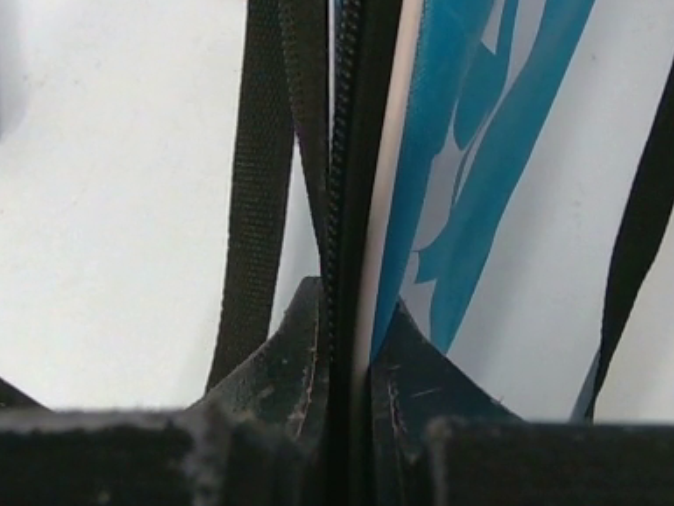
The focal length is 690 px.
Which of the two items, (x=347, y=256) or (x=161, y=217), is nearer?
(x=347, y=256)

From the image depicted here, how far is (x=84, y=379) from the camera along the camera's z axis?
14.10 inches

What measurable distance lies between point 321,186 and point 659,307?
0.223 m

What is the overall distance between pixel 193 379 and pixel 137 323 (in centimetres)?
4.4

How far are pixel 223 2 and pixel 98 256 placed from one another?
0.155 m

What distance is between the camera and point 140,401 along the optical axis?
34.6 centimetres

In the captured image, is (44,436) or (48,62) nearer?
(44,436)

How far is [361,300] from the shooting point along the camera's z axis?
102mm

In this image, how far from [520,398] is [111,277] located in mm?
215

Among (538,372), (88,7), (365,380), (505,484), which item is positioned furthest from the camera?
(88,7)

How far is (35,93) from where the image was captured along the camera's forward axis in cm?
40.4

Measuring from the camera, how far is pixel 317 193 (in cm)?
10.2

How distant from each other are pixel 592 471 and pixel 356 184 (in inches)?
2.76

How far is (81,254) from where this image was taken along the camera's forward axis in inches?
14.68

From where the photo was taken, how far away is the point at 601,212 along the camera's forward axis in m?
0.291

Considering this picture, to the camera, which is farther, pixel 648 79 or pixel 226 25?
pixel 226 25

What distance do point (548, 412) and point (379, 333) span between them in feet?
0.664

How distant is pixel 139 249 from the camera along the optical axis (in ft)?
1.188

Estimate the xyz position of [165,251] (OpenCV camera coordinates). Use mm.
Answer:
(-88, -1, 357)

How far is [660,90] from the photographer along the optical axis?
0.292 metres

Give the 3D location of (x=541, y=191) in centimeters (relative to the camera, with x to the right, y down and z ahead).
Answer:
(9.1, -2.7, 30.0)

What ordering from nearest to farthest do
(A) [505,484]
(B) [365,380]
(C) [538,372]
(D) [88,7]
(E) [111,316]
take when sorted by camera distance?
(A) [505,484] → (B) [365,380] → (C) [538,372] → (E) [111,316] → (D) [88,7]

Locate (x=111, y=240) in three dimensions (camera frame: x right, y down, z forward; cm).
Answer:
(-12.0, -0.7, 36.9)
